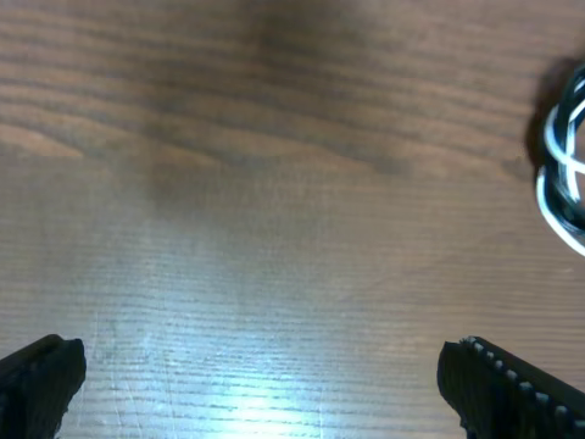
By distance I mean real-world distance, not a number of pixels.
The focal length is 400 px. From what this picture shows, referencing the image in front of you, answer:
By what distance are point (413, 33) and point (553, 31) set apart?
0.291ft

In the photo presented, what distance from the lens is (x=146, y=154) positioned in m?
0.210

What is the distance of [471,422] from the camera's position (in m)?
0.093

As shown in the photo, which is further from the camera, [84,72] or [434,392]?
[434,392]

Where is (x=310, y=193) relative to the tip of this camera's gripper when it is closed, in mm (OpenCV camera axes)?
(17, -49, 131)

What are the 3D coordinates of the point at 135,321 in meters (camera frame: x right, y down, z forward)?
(-0.086, 0.056, 0.212)

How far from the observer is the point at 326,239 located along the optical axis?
22.8 cm

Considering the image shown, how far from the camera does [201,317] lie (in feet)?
0.716

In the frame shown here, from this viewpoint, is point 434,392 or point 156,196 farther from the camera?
point 434,392

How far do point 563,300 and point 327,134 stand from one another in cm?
18.1

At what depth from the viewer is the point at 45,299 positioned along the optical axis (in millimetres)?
203

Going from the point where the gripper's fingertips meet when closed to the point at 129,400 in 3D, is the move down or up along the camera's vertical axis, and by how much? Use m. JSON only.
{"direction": "down", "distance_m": 0.067}

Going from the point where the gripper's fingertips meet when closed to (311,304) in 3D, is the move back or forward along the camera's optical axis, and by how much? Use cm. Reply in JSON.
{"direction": "forward", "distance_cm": 13.4}

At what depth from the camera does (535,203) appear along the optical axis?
9.84 inches

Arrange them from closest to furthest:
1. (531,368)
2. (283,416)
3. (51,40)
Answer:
(531,368)
(51,40)
(283,416)

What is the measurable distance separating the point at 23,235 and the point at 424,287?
0.744ft

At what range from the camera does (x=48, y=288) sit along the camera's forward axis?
20.3cm

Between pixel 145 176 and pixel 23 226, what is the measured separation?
69 millimetres

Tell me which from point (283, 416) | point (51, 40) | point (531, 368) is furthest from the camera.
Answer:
point (283, 416)

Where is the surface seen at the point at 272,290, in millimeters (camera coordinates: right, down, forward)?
(-12, 40, 224)

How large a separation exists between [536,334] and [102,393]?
0.260 m

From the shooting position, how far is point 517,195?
248 mm

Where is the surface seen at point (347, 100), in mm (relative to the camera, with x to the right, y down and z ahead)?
(31, -67, 227)

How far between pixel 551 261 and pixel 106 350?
10.58 inches

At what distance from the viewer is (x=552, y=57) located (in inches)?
9.76

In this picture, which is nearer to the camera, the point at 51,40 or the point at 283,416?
the point at 51,40

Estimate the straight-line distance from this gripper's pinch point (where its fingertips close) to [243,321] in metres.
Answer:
0.131
